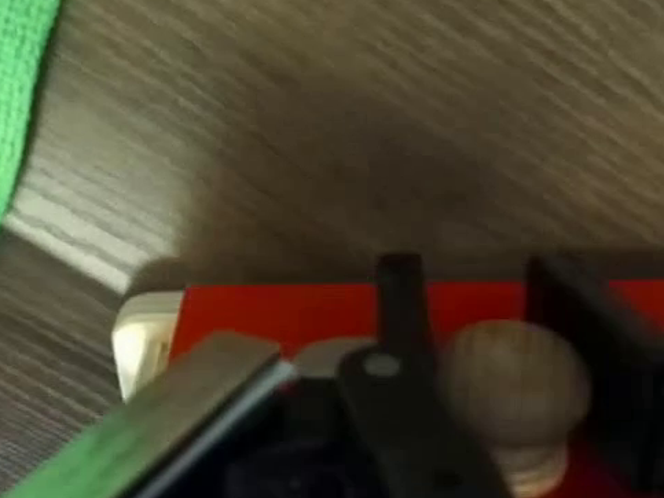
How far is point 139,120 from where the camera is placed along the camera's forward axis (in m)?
0.197

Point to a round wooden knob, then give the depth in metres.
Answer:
[516, 383], 0.157 metres

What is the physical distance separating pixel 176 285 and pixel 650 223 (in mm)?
100

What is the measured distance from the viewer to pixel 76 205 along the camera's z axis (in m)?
0.208

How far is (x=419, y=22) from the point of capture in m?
0.180

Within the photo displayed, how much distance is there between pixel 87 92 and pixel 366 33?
0.183ft

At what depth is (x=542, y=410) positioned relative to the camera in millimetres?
155

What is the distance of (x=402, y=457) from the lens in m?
0.104

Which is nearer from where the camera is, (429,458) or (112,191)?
(429,458)

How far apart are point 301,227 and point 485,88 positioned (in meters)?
0.048

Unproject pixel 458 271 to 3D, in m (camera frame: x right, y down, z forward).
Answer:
(0.026, 0.005, 0.212)

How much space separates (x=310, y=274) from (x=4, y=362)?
76 mm

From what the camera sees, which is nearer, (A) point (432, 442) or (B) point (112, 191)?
(A) point (432, 442)

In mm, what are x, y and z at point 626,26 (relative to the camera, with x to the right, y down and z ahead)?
(52, -40, 178)

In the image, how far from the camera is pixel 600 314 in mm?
156

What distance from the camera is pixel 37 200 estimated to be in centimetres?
20.8

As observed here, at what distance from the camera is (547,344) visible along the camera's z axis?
162mm

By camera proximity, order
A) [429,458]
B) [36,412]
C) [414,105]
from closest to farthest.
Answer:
[429,458], [414,105], [36,412]
